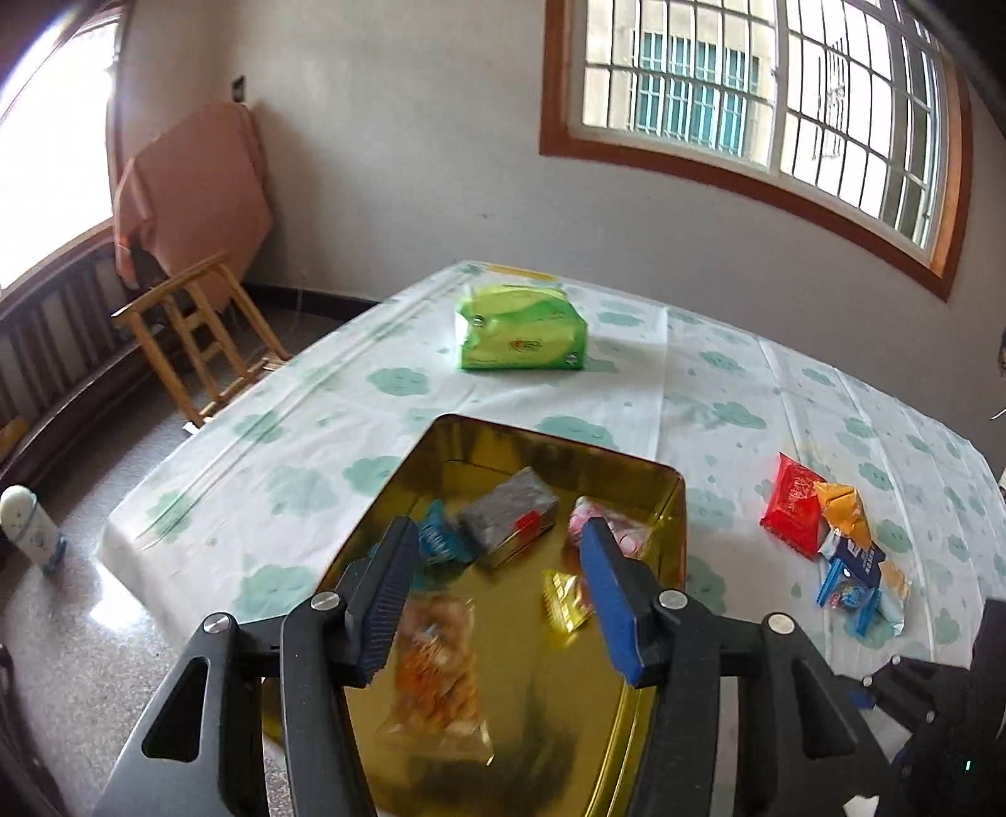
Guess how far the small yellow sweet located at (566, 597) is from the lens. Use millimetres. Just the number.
201
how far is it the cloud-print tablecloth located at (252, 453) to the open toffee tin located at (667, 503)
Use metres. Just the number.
0.347
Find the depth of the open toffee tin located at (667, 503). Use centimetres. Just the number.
24.5
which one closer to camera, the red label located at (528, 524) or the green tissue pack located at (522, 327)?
red label
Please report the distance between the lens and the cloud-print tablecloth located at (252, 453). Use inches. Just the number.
11.9
